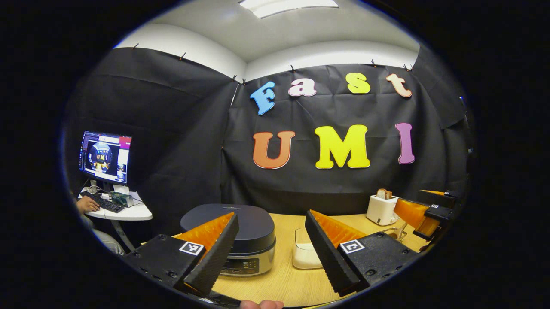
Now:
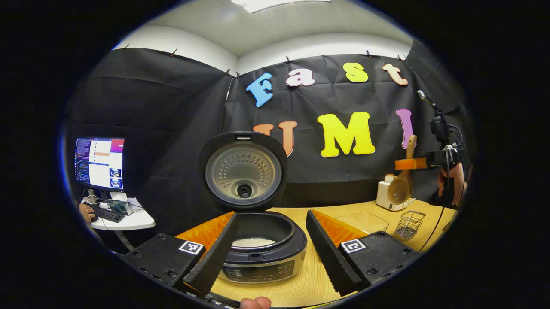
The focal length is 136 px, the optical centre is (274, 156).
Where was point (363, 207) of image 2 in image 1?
[352, 219]
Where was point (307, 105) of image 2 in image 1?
[306, 116]
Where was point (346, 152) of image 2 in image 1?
[340, 164]
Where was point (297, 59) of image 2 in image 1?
[302, 68]
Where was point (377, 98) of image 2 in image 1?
[378, 111]
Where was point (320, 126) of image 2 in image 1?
[317, 138]
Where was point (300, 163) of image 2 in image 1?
[295, 172]
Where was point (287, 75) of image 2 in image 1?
[290, 84]
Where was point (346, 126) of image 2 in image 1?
[342, 139]
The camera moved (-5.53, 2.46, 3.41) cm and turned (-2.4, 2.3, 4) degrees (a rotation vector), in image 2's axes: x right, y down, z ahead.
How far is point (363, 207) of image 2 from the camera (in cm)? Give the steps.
In image 1: (352, 219)
Lens distortion: too large to triangulate
Depth ~ 56.8 cm
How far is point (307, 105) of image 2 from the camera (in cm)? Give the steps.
In image 1: (306, 116)
Lens distortion: too large to triangulate
Depth ~ 80.6 cm
